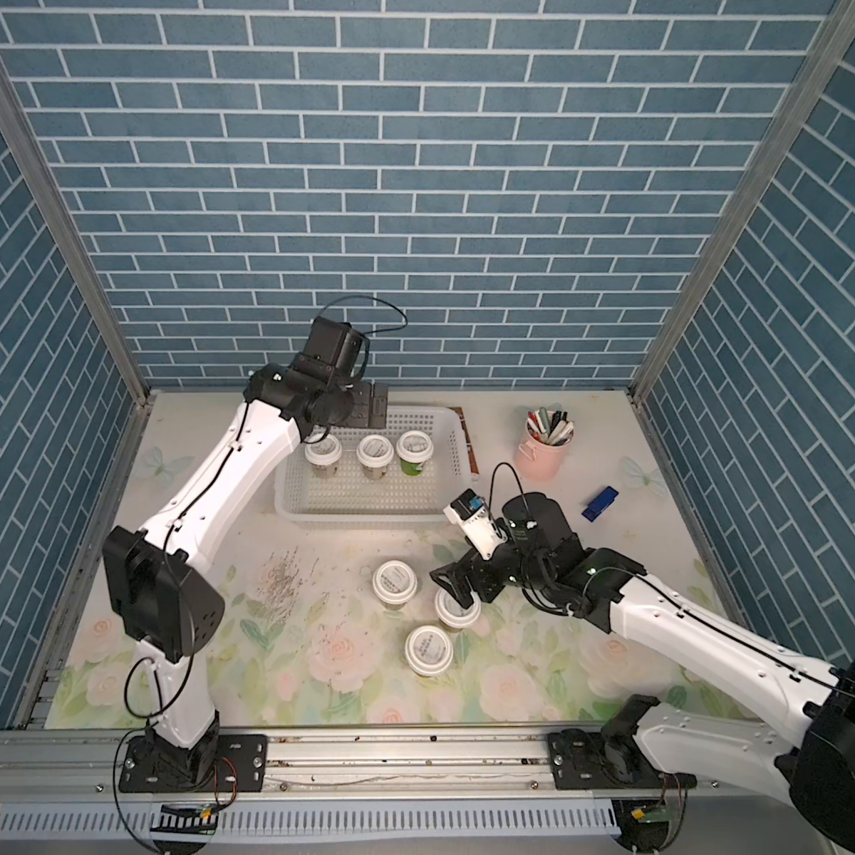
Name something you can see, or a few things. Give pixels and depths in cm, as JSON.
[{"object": "yogurt cup bottom", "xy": [429, 649], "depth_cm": 79.3}, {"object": "yogurt cup", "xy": [393, 583], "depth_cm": 86.3}, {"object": "pens in holder", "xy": [552, 427], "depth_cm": 103.9}, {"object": "blue clip", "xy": [608, 494], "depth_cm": 103.5}, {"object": "pink pen holder cup", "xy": [539, 457], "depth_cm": 101.4}, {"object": "red chopsticks packet", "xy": [473, 459], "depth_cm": 109.7}]
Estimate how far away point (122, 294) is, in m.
1.069
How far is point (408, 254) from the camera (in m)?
1.004
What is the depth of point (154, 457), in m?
1.109
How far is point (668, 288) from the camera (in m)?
1.065
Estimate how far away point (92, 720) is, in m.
0.788
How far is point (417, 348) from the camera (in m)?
1.176
